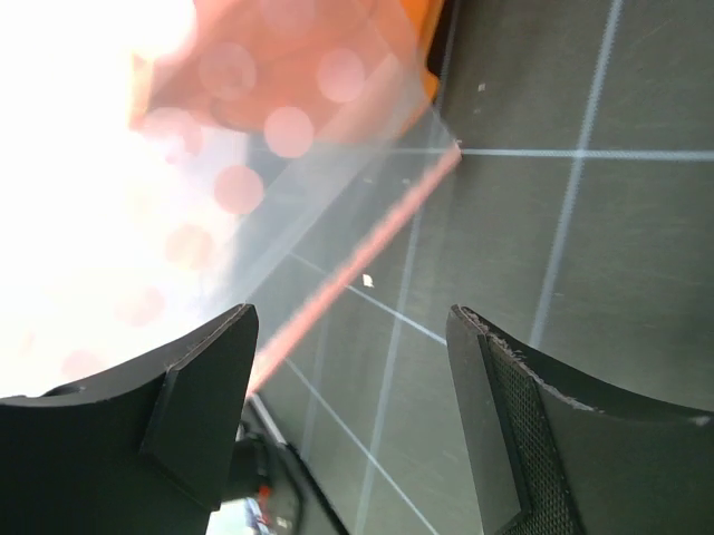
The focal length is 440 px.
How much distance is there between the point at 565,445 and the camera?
0.07 m

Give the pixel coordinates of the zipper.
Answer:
(334,285)

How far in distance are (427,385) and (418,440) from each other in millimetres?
36

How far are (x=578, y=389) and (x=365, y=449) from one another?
26.4 cm

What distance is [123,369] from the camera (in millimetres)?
89

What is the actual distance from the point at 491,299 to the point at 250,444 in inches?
13.96

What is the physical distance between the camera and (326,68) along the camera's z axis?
8.56 inches

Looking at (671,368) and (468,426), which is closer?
(468,426)

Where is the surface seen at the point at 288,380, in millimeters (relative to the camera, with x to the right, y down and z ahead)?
(-73, 119, 456)

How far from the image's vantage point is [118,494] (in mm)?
69

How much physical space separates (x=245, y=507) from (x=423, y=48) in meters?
0.54

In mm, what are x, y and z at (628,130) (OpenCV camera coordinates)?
(106, -53, 169)

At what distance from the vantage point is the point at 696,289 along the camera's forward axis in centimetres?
14.7

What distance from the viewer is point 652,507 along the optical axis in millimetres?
53

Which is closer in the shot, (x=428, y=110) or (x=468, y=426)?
(x=468, y=426)

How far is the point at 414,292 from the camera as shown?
281 mm

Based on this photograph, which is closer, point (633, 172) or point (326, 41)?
point (633, 172)

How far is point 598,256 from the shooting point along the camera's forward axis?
0.581ft
